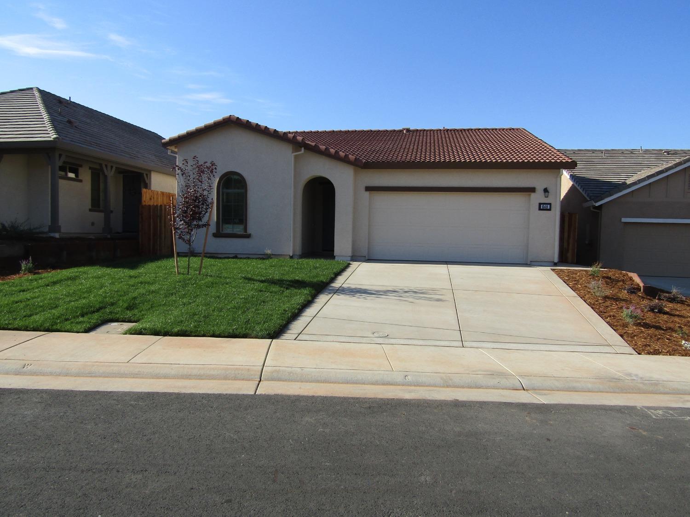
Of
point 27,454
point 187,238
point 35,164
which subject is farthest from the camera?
point 35,164

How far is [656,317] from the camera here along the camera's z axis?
10422 mm

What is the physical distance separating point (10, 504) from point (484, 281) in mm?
11790

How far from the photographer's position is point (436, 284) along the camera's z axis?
1339 centimetres

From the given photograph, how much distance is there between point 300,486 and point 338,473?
0.37 metres

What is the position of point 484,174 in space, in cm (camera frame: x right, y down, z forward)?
(457, -276, 1730)

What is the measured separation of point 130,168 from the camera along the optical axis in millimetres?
20266

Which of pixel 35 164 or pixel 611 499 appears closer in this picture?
pixel 611 499

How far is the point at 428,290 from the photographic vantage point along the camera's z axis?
12.6m

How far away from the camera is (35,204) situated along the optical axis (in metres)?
17.5

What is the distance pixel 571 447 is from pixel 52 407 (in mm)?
5173

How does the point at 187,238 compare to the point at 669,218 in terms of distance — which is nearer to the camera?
the point at 187,238

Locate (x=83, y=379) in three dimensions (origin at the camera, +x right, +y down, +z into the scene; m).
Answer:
(-3.23, 1.49, 6.50)

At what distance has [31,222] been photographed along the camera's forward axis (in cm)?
1736

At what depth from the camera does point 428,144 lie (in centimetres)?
2036

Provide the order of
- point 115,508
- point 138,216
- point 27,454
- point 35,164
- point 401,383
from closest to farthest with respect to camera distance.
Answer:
point 115,508
point 27,454
point 401,383
point 35,164
point 138,216

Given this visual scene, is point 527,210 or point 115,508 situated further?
point 527,210

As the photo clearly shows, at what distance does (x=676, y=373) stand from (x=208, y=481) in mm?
6576

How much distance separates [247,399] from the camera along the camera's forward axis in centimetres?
589

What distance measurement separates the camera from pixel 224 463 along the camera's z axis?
4.32 m

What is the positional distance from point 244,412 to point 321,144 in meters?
15.7

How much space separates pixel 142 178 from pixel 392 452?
1975 cm

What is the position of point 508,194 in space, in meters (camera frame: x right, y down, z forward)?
(5.35, -2.10, 17.30)
